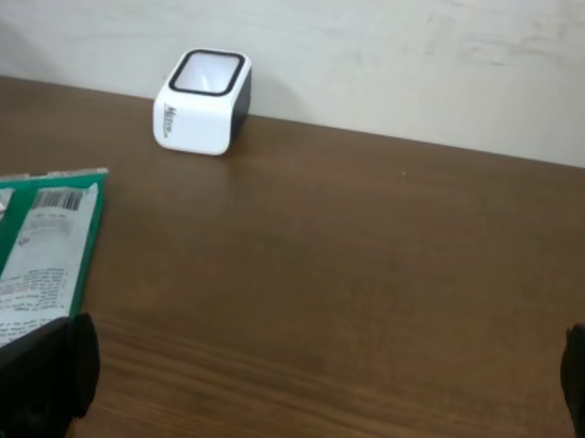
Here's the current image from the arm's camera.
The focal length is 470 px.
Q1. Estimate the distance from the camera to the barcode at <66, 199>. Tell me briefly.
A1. Looks like 16.4in.

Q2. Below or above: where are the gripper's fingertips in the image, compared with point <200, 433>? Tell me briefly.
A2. The gripper's fingertips appear above point <200, 433> in the image.

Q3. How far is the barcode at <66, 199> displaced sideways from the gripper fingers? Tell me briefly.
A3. It's 8.9in left.

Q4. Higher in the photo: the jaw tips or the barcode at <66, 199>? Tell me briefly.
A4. In the photo, the barcode at <66, 199> appears higher than the jaw tips.

